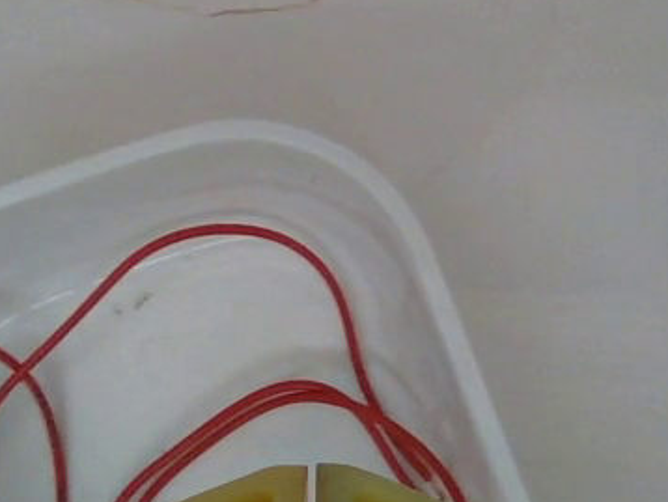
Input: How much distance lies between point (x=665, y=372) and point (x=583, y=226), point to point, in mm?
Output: 52 millimeters.
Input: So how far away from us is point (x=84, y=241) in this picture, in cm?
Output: 21.0 centimeters.
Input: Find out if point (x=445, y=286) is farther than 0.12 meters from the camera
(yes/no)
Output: Yes.
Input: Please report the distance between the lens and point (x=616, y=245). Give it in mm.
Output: 240 millimeters.
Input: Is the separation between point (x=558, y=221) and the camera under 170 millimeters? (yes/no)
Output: No.
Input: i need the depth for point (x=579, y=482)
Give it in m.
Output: 0.227 meters.
